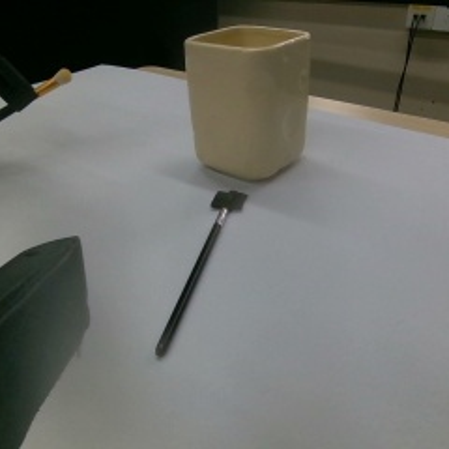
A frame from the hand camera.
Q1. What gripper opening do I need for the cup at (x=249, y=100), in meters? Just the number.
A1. 0.099

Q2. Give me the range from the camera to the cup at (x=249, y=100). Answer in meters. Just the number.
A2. 0.303

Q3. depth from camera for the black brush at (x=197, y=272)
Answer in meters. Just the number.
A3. 0.255

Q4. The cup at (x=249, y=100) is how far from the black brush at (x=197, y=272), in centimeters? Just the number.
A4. 13.6

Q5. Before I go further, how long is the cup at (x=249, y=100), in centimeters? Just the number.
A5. 13.9

